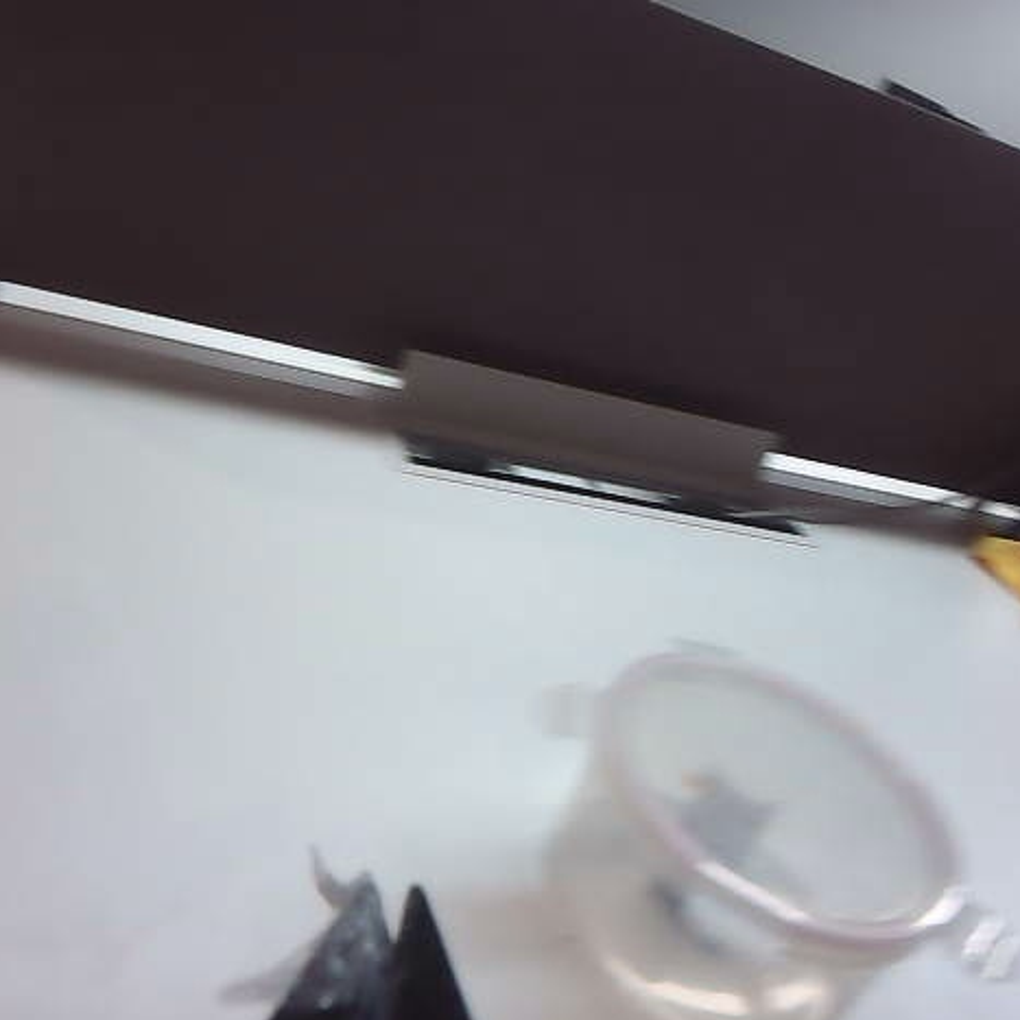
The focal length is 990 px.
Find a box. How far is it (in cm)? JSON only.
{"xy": [647, 962], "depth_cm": 41.1}
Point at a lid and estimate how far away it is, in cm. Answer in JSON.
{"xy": [767, 798], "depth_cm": 41.5}
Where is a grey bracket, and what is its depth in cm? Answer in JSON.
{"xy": [582, 433], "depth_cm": 85.0}
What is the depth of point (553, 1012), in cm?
37.7
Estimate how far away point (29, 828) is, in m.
0.37
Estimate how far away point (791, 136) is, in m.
0.76
